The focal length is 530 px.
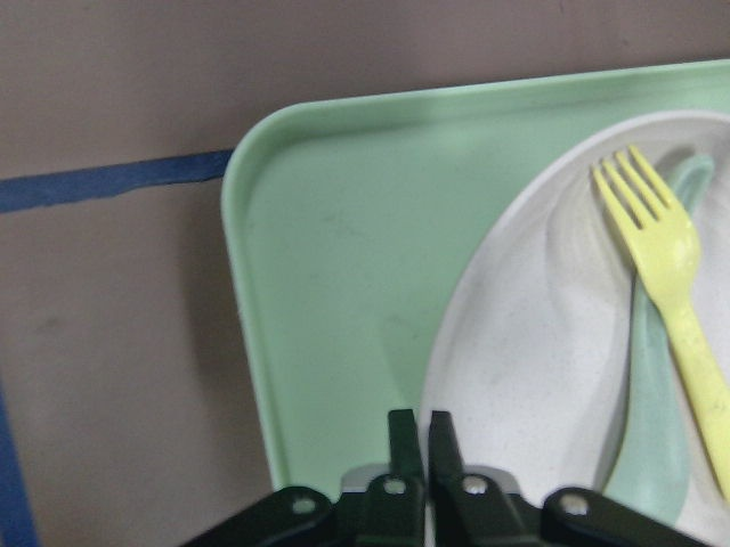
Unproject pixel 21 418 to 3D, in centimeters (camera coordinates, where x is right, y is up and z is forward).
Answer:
(-11.3, -4.7, 17.1)

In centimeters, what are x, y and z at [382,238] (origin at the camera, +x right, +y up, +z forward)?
(0.6, 1.4, 20.7)

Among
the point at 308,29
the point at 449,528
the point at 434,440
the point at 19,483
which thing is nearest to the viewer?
the point at 449,528

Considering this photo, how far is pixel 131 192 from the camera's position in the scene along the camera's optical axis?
7.11 inches

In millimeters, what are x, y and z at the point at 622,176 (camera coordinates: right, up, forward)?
(99, 39, 207)

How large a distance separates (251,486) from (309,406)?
0.118 feet

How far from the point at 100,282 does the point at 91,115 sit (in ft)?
0.182

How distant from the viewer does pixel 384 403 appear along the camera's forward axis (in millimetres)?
208

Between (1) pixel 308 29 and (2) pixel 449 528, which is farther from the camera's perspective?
(1) pixel 308 29

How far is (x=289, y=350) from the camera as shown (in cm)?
19.4

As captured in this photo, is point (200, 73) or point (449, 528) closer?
point (449, 528)

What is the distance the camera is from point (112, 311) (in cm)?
18.0

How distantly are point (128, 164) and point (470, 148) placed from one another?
0.131 meters

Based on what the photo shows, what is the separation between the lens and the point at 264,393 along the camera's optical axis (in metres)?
0.190

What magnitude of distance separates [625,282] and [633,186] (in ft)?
0.126

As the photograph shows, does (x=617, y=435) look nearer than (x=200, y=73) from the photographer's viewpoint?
No

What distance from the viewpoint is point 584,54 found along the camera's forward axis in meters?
0.238

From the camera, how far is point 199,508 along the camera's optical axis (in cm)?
19.0

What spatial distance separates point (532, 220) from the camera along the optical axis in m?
0.192

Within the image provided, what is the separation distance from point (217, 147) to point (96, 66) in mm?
46

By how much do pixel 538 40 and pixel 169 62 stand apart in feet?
0.502

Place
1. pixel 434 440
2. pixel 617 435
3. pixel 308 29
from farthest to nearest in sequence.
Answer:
pixel 617 435
pixel 308 29
pixel 434 440

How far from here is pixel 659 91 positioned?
249 millimetres
